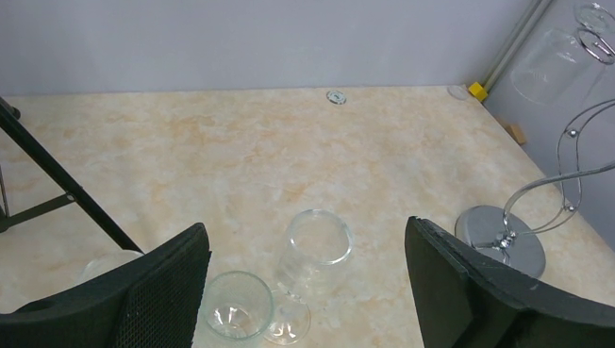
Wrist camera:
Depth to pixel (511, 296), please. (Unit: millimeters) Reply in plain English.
Somewhere near 77 mm.

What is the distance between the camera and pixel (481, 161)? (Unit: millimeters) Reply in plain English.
Estimated at 797 mm.

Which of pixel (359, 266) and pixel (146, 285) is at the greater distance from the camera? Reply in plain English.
That would be pixel (359, 266).

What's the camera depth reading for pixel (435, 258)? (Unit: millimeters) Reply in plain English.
I'd say 115 mm.

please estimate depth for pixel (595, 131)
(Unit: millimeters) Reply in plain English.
794 mm from the camera.

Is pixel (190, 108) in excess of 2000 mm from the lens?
no

